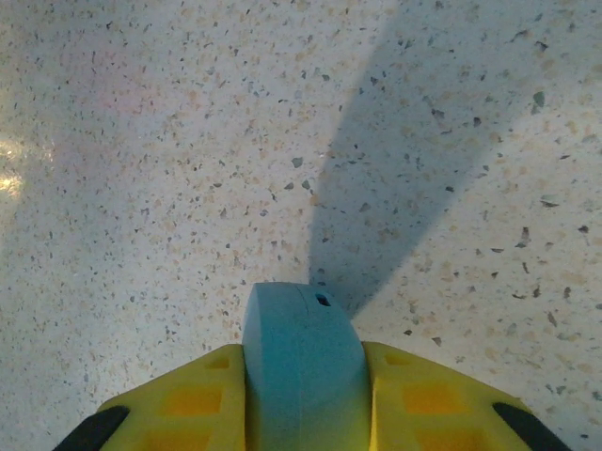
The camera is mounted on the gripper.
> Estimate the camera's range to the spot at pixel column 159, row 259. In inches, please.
Approximately 6.6 in.
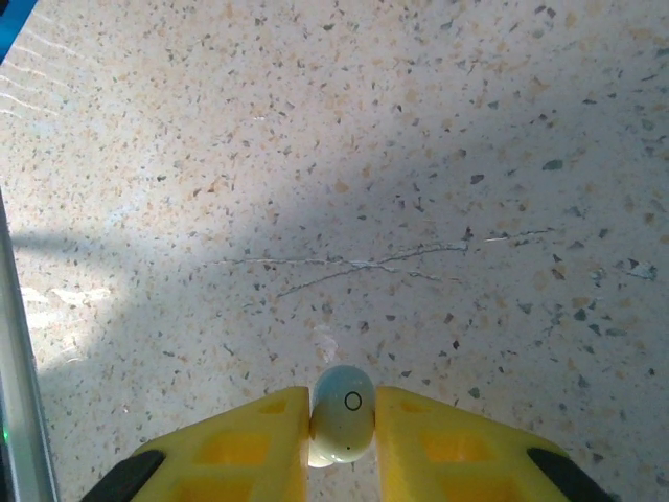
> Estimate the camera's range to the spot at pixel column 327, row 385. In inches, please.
Approximately 3.7 in.
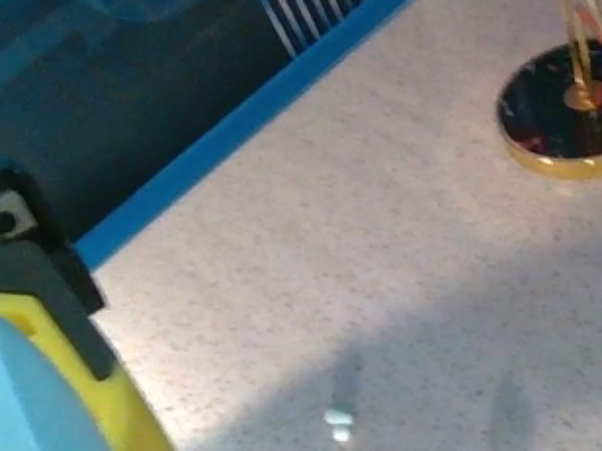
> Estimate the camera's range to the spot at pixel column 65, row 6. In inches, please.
Approximately 28.7 in.
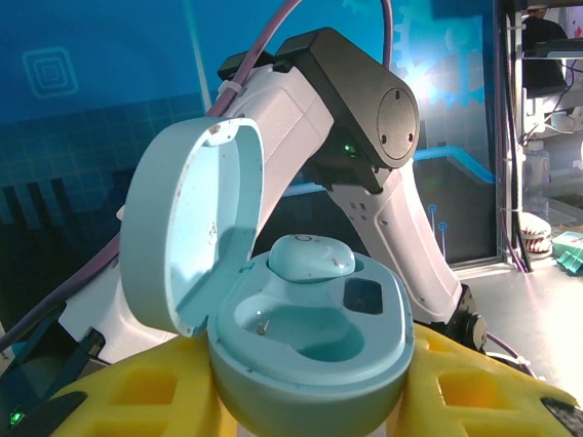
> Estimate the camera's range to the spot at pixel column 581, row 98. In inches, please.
Approximately 28.2 in.
